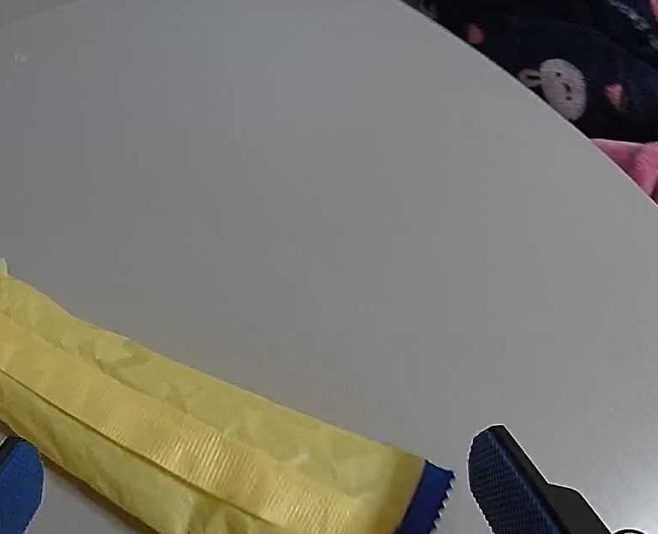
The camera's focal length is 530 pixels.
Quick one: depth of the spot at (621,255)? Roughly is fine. 18 cm
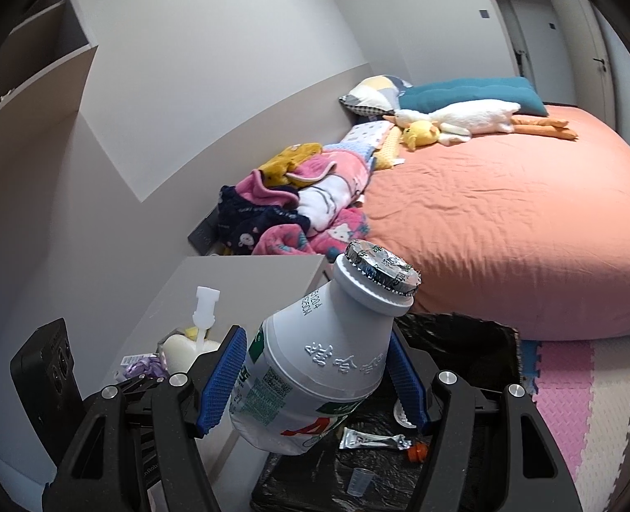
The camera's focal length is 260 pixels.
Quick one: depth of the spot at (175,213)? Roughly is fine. 67 cm
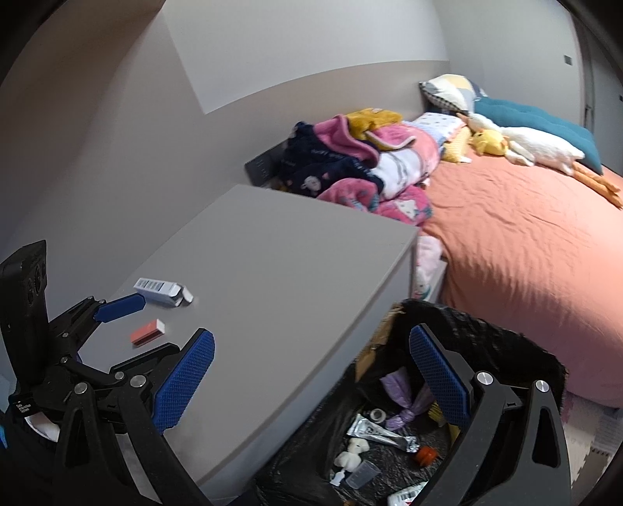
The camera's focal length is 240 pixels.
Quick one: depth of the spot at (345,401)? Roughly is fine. 31 cm
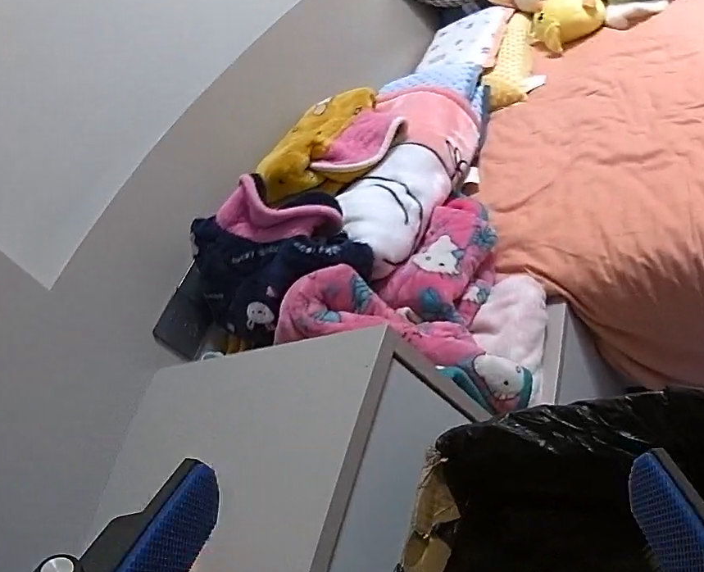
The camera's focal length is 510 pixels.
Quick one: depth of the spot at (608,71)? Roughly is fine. 92 cm
